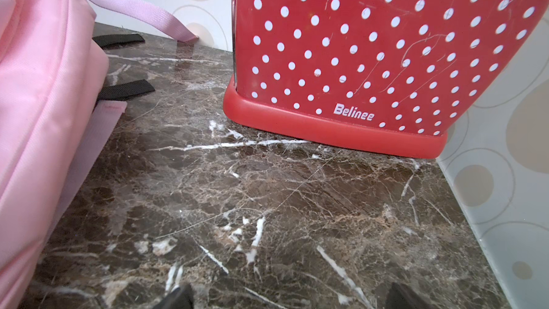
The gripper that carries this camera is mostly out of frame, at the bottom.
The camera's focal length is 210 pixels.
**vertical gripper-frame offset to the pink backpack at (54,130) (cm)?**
up by 6

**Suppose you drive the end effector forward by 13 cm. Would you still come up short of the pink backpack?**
no

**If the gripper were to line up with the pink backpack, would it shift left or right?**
left

